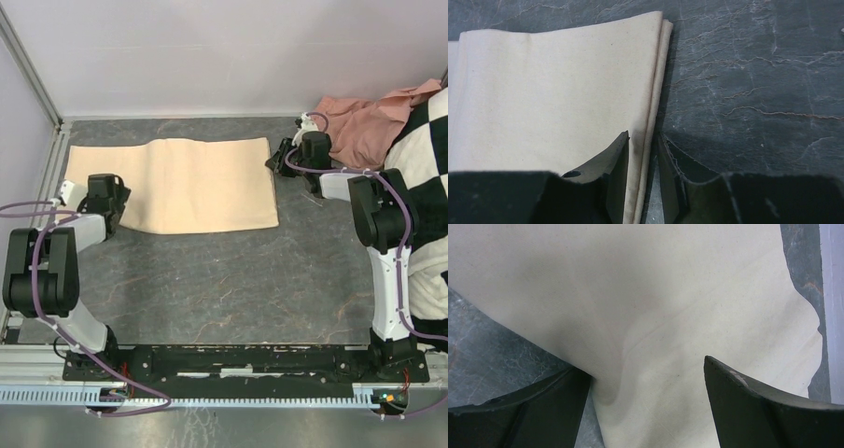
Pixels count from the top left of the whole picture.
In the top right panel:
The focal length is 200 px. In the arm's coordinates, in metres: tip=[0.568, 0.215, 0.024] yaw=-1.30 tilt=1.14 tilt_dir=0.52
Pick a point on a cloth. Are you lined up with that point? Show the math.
Cloth: pixel (551, 93)
Where the gripper would land if lowered vertically: (644, 135)
Gap right in the image ~ -0.113 m
Gap up in the image ~ 0.049 m
Image right, in the arm's axes = (cos(yaw), sin(yaw)) = (cos(-1.30), sin(-1.30)) = (0.267, -0.964)
Image up, in the arm's axes = (-sin(yaw), cos(yaw)) = (0.964, 0.267)
Move = gap right * image right + gap up * image up = -0.113 * (0.267, -0.964) + 0.049 * (0.964, 0.267) = (0.017, 0.122) m
Goal = tip + move = (0.568, 0.215) + (0.017, 0.122) = (0.585, 0.337) m
Length of the move = sqrt(0.017**2 + 0.122**2) = 0.123 m
Lined up (within 0.02 m)? 0.123 >= 0.02, so no
